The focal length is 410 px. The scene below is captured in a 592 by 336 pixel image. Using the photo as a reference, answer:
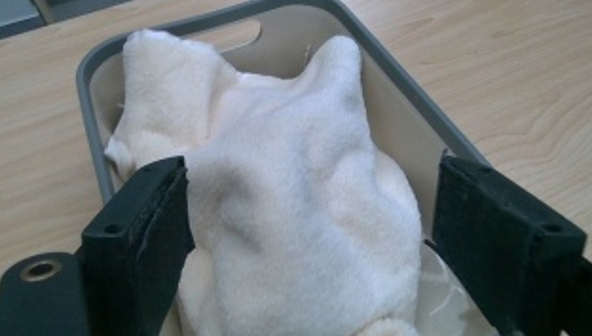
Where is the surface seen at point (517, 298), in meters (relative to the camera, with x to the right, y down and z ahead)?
(0.039, 0.023, 0.075)

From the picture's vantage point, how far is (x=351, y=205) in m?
0.215

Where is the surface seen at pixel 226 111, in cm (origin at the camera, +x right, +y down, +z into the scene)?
(-4.5, -3.7, 26.6)

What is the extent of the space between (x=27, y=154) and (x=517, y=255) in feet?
1.178

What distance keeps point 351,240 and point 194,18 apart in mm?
191

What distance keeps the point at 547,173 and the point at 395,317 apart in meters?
0.209

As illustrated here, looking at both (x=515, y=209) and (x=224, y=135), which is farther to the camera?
(x=224, y=135)

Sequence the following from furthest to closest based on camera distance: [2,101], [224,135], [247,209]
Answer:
[2,101] → [224,135] → [247,209]

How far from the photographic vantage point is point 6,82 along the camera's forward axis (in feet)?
1.203

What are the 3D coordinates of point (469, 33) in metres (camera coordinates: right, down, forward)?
(0.178, -0.139, 0.433)

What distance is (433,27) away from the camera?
1.433ft

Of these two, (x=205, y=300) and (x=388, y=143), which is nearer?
(x=205, y=300)

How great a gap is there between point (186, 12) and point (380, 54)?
25.3 centimetres

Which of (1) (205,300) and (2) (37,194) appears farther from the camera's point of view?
(2) (37,194)

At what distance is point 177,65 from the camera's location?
0.251m

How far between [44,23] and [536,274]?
1503 mm

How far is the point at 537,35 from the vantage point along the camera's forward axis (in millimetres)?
435

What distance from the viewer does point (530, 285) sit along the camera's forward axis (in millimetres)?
73

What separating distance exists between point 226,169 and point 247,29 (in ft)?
0.535

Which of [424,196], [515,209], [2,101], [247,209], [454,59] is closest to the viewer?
[515,209]

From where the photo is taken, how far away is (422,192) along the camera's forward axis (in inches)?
11.09

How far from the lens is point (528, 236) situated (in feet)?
0.237

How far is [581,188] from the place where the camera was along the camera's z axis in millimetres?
331
